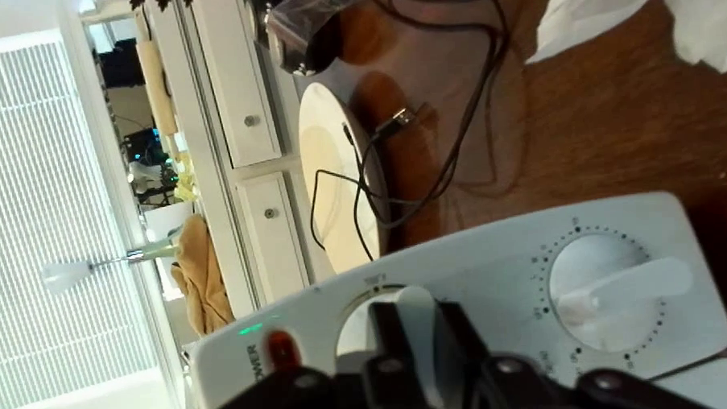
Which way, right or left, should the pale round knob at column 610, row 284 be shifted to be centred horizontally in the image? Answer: left
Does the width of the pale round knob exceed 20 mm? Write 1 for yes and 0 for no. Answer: 1
